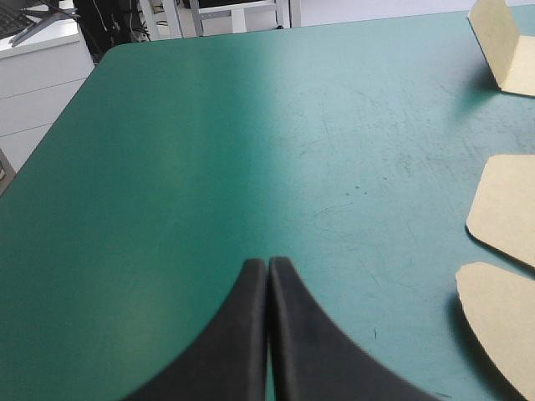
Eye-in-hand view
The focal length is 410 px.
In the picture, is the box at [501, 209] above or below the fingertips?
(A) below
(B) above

(B) above

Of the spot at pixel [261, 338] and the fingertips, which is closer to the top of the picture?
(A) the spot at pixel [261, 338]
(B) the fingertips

(B) the fingertips

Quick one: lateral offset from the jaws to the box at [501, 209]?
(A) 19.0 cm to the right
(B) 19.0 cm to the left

(A) 19.0 cm to the right

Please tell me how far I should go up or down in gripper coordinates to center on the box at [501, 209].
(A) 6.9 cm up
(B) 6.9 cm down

(B) 6.9 cm down

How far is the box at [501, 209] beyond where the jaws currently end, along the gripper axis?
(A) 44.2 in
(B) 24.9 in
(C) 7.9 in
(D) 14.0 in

(C) 7.9 in

